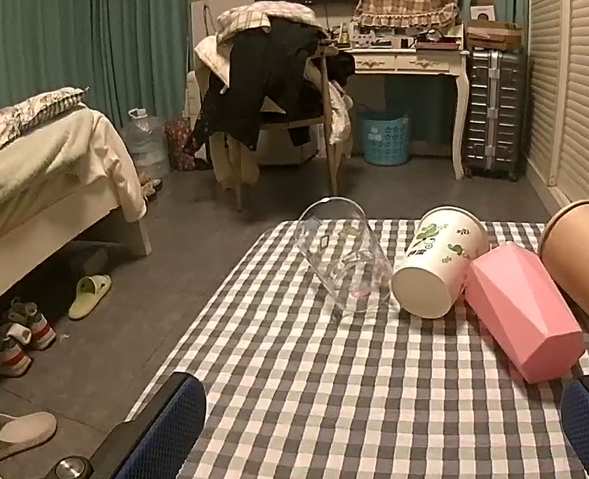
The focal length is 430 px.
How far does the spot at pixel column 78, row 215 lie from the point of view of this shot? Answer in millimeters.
About 1301 millimeters from the camera.
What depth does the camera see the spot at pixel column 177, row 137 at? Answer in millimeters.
Somewhere near 2719 millimeters.
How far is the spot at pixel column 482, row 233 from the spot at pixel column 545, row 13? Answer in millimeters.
Roughly 2095 millimeters.
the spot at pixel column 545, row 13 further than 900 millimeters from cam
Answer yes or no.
Yes.
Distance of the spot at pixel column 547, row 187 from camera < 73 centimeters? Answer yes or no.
No.
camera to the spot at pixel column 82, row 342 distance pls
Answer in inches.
It's roughly 46.7 inches from the lens.
